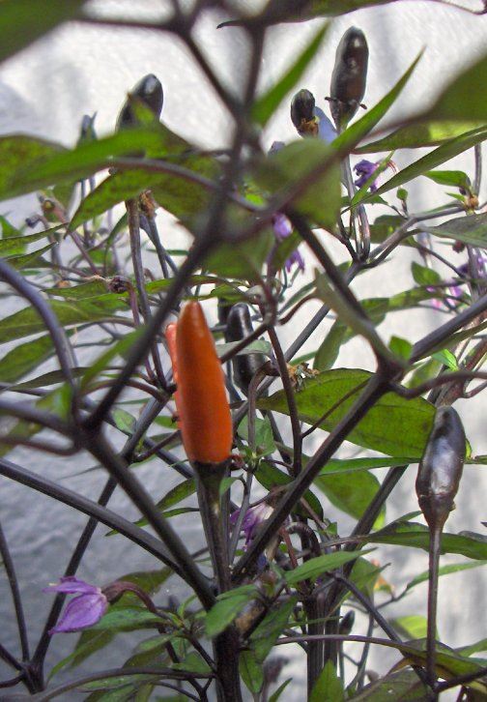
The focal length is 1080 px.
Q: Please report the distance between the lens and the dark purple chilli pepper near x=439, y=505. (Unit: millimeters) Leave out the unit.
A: 212
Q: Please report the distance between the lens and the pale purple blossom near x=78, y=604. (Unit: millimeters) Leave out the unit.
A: 218
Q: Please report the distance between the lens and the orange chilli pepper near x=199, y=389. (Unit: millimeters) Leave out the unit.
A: 181
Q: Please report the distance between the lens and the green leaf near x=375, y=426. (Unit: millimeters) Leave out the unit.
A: 226
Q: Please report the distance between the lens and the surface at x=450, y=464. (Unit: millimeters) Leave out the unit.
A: 211
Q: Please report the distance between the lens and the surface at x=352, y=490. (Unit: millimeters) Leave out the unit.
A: 300
